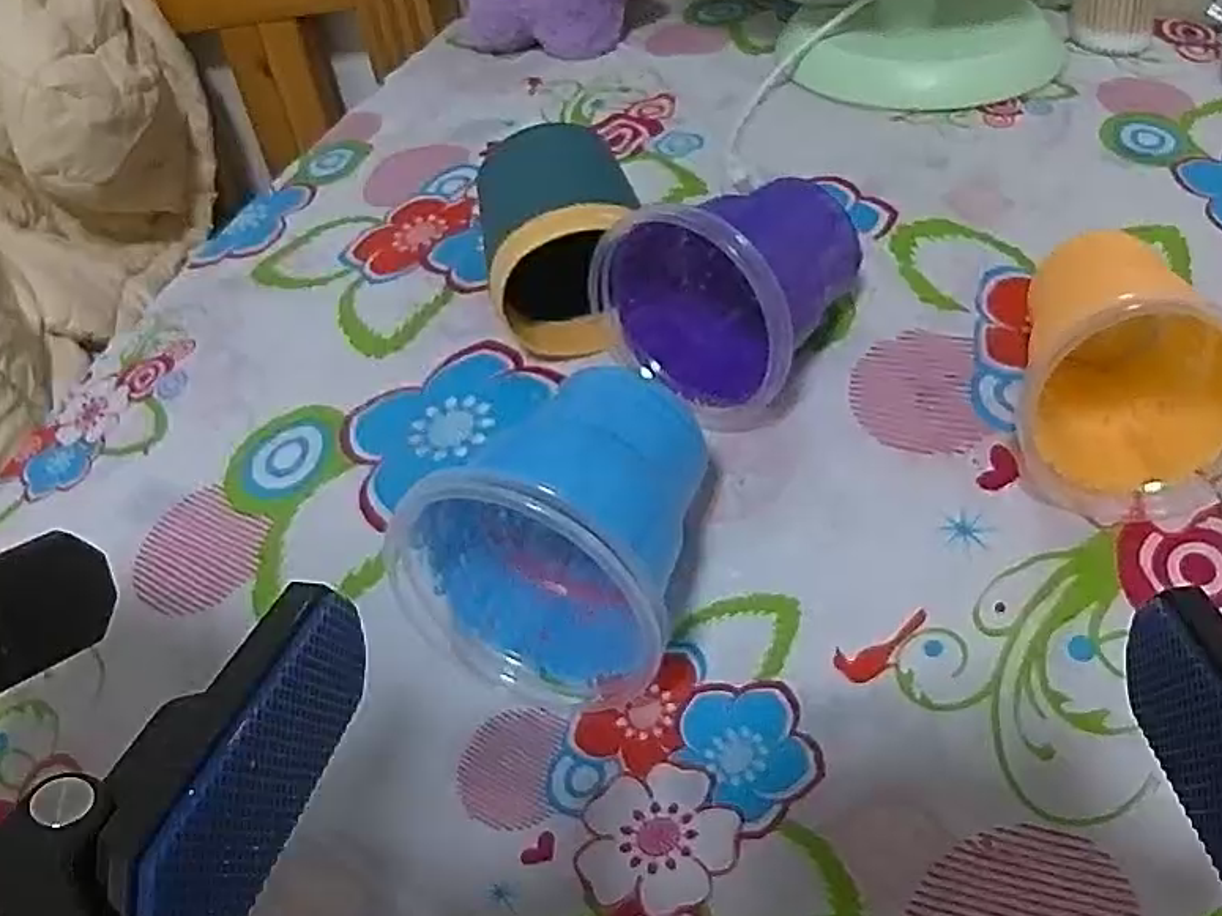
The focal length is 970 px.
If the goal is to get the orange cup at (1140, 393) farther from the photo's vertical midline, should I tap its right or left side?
left
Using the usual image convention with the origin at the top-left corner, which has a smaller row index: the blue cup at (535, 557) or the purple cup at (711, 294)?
the purple cup
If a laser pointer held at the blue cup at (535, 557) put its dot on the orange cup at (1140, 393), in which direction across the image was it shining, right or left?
right
